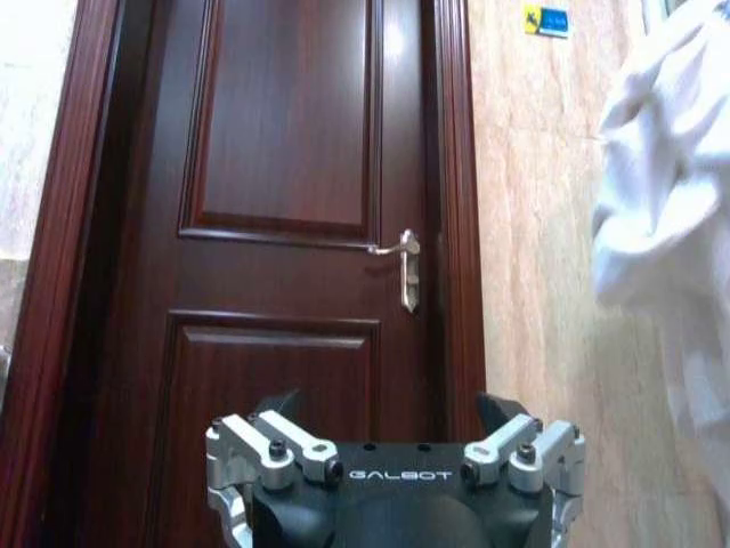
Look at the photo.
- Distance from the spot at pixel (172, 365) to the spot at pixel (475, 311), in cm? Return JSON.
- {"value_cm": 61.8}
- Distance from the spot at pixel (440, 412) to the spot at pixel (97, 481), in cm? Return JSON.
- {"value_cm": 66.3}
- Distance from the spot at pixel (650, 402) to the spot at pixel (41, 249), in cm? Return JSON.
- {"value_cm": 120.9}
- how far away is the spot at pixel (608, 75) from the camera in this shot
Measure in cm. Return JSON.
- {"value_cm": 94.7}
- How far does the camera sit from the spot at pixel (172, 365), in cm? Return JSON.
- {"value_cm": 75.2}
